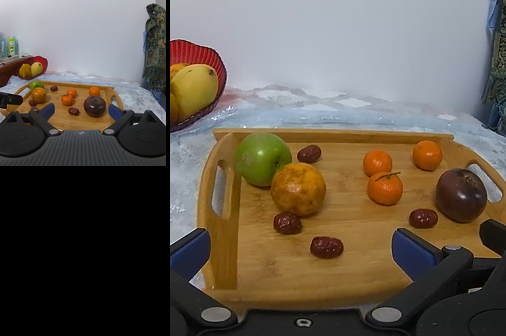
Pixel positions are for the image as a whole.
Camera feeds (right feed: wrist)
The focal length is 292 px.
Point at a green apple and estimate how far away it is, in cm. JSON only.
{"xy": [262, 158], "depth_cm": 29.2}
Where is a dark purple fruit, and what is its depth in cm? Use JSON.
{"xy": [461, 195], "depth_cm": 27.9}
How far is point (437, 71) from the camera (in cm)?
69.9
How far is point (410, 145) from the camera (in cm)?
43.0
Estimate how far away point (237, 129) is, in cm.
39.1
